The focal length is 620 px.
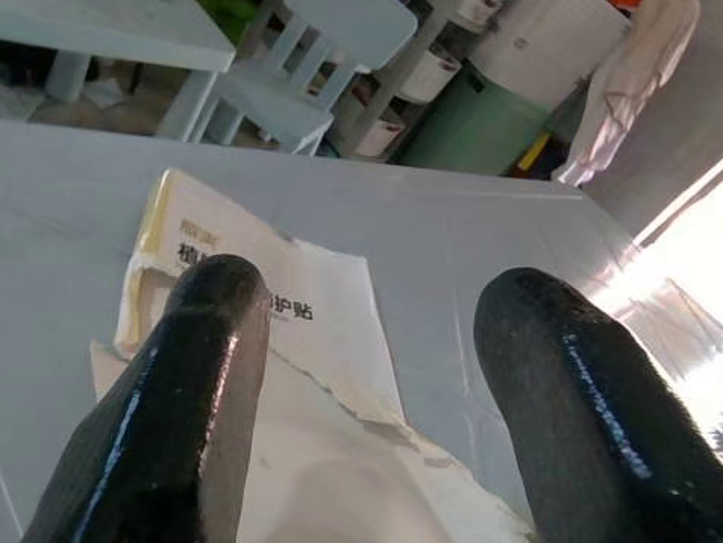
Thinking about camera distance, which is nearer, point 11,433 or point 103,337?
point 11,433

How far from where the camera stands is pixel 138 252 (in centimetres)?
19.8

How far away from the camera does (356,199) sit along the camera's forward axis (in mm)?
344

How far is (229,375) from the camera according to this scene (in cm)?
7.1

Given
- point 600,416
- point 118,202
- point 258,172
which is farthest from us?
point 258,172

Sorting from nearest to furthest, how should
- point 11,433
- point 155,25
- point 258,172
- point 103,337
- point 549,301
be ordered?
point 549,301 < point 11,433 < point 103,337 < point 258,172 < point 155,25

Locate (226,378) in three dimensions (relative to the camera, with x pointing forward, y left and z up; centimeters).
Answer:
(7.0, 1.5, -1.2)

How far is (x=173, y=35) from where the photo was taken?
1.021 meters

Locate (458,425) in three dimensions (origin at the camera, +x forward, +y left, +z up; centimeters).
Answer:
(25.4, -3.9, -6.2)

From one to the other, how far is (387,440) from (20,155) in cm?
15.9

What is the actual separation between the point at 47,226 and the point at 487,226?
32.0 cm

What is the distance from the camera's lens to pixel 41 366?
15.8cm

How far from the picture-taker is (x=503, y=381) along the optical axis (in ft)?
0.307

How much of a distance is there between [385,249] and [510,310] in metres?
0.228

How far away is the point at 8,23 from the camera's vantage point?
79.2 cm

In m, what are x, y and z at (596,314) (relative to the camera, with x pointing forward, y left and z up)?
(0.084, -0.031, -0.006)

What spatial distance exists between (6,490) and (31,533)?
3.32 inches

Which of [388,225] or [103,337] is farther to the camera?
[388,225]

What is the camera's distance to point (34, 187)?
199 millimetres

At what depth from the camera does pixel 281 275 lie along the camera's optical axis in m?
0.239

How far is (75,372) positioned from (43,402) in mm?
13

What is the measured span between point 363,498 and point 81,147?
0.531 ft

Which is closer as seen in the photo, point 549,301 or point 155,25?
point 549,301
